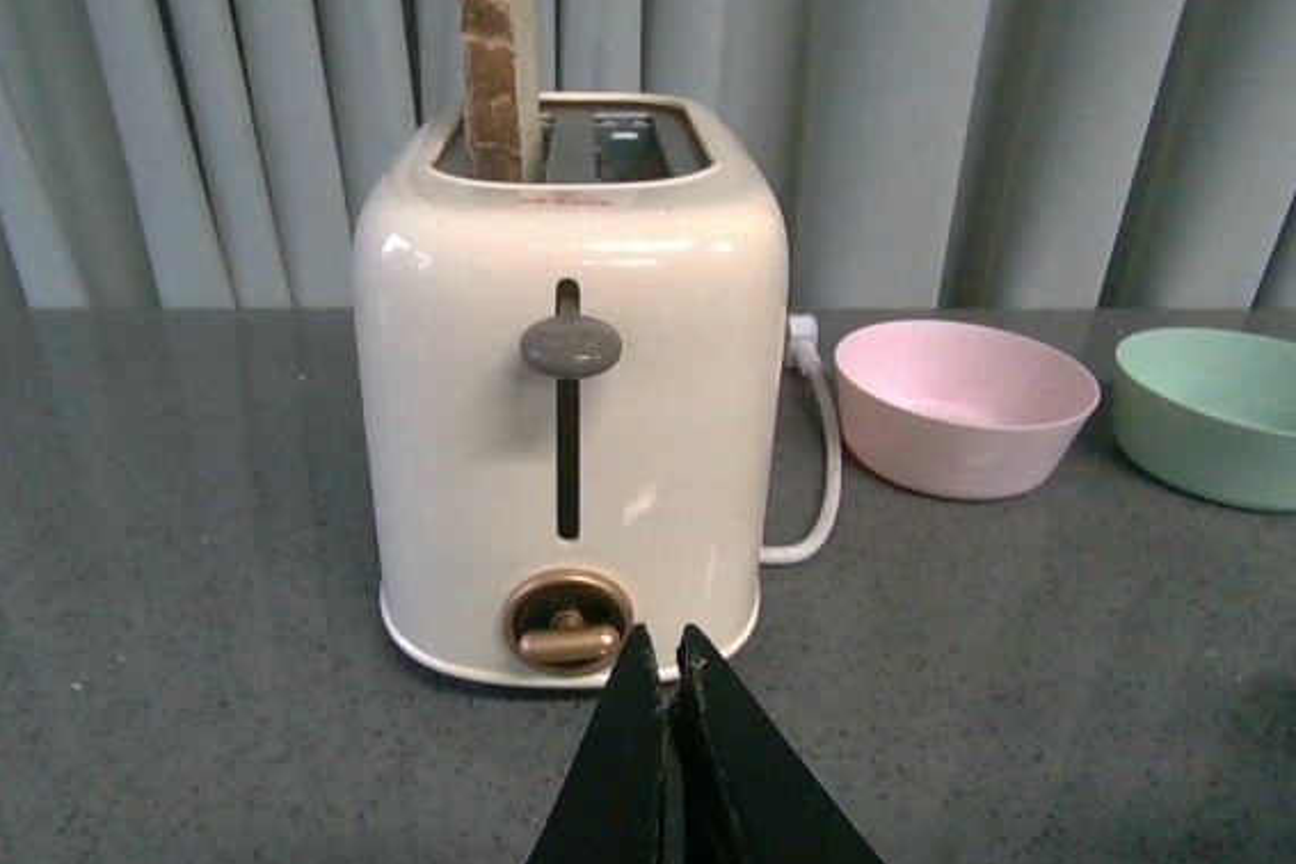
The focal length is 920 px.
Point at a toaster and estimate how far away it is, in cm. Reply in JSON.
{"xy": [572, 332], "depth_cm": 21.2}
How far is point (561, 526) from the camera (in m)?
0.257
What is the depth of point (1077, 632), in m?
0.335
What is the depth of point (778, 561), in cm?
36.3
